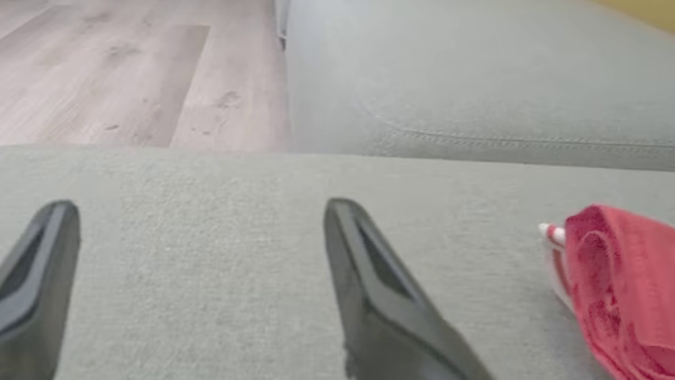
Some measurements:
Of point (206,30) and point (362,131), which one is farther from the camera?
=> Point (206,30) is the farther one.
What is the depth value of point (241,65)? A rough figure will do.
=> Maybe 1.9 m.
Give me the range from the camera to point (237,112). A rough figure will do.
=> Maybe 1.5 m.
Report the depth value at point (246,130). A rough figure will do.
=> It's roughly 1.4 m from the lens.
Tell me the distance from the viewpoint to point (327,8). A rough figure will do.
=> 1.1 m or so.
